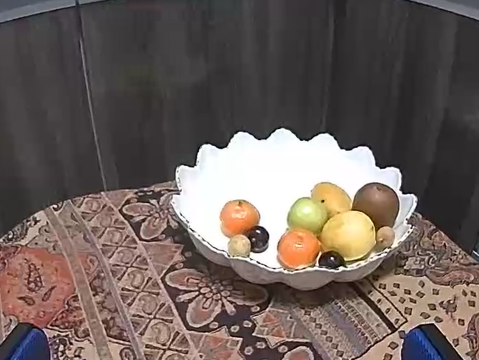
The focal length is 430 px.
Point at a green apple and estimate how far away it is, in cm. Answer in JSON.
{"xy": [308, 214], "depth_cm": 48.2}
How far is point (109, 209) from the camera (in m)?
0.572
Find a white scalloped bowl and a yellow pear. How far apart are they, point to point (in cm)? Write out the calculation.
White scalloped bowl: pixel (273, 164), depth ≈ 59.4 cm
Yellow pear: pixel (347, 235), depth ≈ 44.2 cm
Gap across the image ≈ 10.9 cm
Depth gap = 59.4 - 44.2 = 15.2 cm
Total distance = sqrt(gap across the image^2 + depth gap^2) = sqrt(10.9^2 + 15.2^2) = 18.7 cm
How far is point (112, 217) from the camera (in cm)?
55.5
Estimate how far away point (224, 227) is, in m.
0.504
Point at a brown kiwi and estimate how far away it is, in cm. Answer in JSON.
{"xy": [375, 204], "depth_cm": 45.9}
